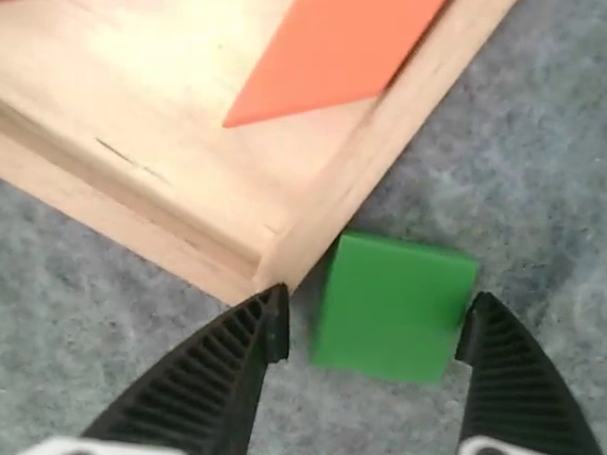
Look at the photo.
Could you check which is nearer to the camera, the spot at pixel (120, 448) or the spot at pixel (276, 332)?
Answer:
Going with the spot at pixel (120, 448).
